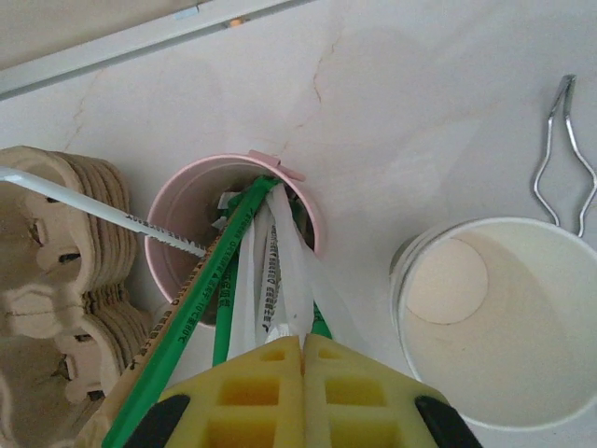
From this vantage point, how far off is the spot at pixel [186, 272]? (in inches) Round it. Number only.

9

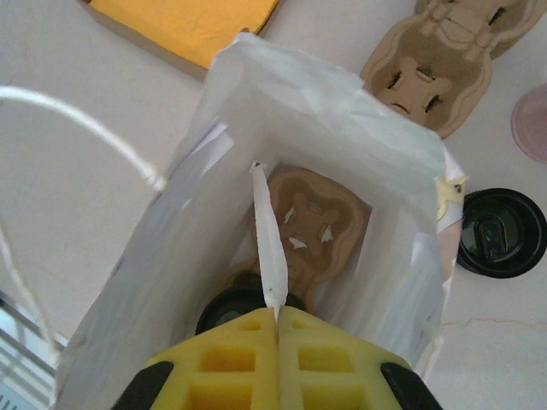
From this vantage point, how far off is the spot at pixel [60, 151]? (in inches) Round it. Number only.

17

